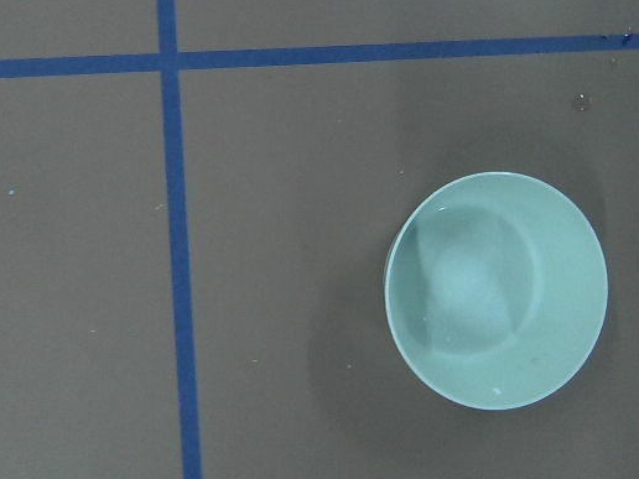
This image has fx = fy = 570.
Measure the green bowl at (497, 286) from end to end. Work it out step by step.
True size ≈ 12.5 cm
Edges: (496, 172), (496, 409)
Size in the image = 409 - 172 = 237 px
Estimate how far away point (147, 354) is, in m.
0.317
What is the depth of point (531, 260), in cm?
34.4
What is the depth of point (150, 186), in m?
0.321
